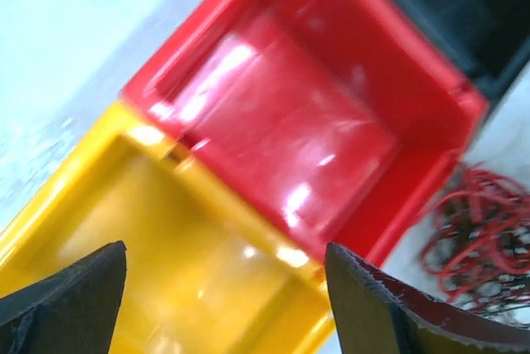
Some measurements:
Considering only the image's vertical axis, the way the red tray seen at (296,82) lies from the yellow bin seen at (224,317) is up.
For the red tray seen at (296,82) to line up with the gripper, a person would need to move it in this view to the left.
